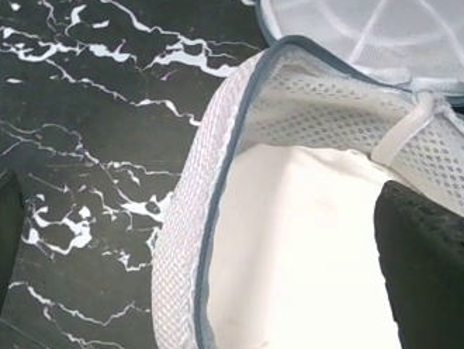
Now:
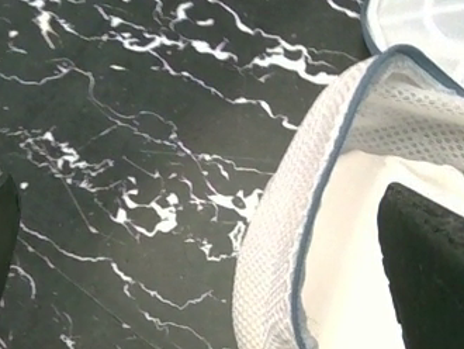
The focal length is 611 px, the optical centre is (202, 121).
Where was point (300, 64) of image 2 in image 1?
[201, 58]
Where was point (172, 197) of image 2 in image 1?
[84, 211]
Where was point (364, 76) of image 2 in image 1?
[254, 72]
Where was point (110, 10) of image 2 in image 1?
[0, 21]
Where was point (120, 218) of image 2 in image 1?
[32, 239]
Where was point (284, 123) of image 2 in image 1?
[191, 121]
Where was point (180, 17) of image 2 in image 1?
[75, 21]
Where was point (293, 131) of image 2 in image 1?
[196, 130]
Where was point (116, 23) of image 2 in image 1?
[8, 34]
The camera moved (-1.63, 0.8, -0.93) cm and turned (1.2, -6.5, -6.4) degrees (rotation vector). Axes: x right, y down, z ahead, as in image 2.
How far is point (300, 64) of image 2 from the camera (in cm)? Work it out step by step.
Match in image 1: (201, 58)
Lens distortion: small
Without the rotation = (201, 58) rotated by (-1.2, 6.5, 6.4) degrees = (277, 75)
Parallax in x = 277 - 300 = -23 px
Pixels from centre = 277 - 202 = 75 px
Depth = (focal length × move right - pixels from centre × move ahead) / parallax = (611 × (-1.63) - 75 × (-0.93)) / (-23) = (-995.93 - (-69.75)) / (-23) = -926.18 / (-23) = 40.3 cm
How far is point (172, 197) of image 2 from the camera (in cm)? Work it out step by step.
Match in image 1: (84, 211)
Lens distortion: small
Without the rotation = (84, 211) rotated by (-1.2, 6.5, 6.4) degrees = (144, 213)
Parallax in x = 144 - 172 = -28 px
Pixels from centre = 144 - 202 = -58 px
Depth = (focal length × move right - pixels from centre × move ahead) / parallax = (611 × (-1.63) - (-58) × (-0.93)) / (-28) = (-995.93 - 53.94) / (-28) = -1049.87 / (-28) = 37.5 cm
